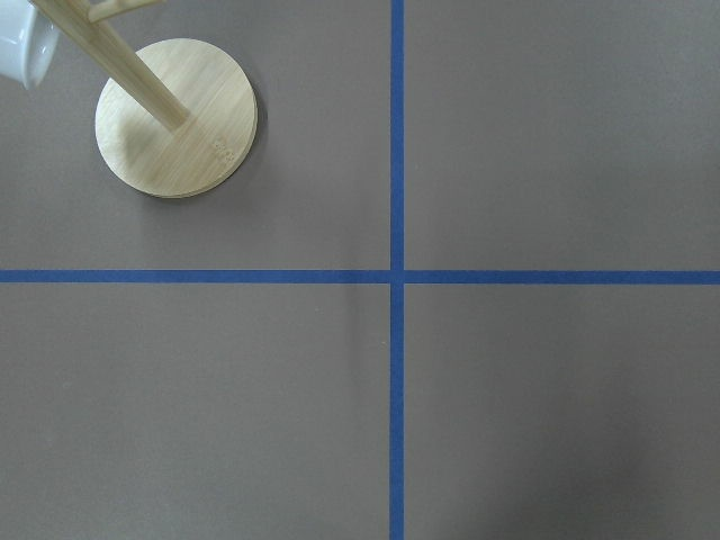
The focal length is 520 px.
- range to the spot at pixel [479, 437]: 370 mm
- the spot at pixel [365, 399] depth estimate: 378 mm
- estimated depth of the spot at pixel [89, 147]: 412 mm
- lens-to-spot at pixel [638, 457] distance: 362 mm
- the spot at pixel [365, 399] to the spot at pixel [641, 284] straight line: 215 mm
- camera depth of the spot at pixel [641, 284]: 375 mm
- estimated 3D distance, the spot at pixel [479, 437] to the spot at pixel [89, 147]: 370 mm
